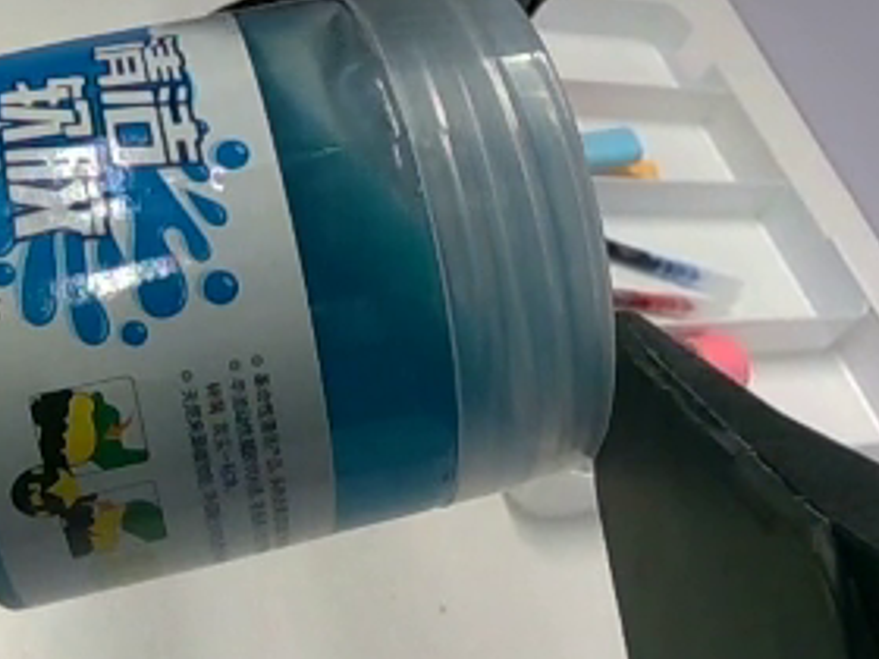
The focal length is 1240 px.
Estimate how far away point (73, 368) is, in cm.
11.5
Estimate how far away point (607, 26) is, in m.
0.853
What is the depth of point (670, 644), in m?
0.112
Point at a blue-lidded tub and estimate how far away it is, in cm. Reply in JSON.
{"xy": [255, 277], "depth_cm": 11.8}
